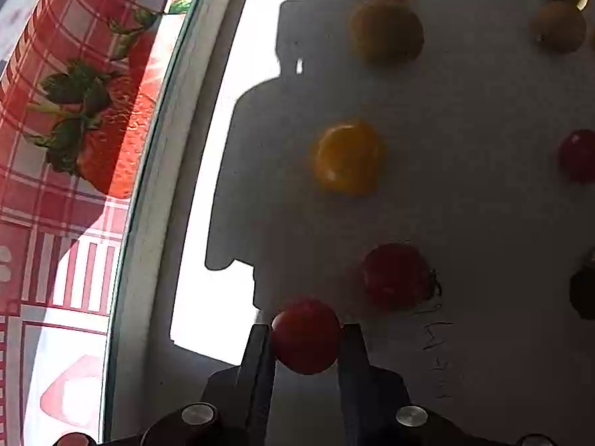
1. check: width of the red cherry tomato located at (305, 331) < 0.009 meters?
(A) No
(B) Yes
(A)
2. Straight-line distance, the red cherry tomato located at (305, 331) to the white tray located at (235, 231)?
(A) 0.026 meters
(B) 0.042 meters
(B)
3. Need depth of the white tray from the camera.
(A) 0.137 meters
(B) 0.220 meters
(A)
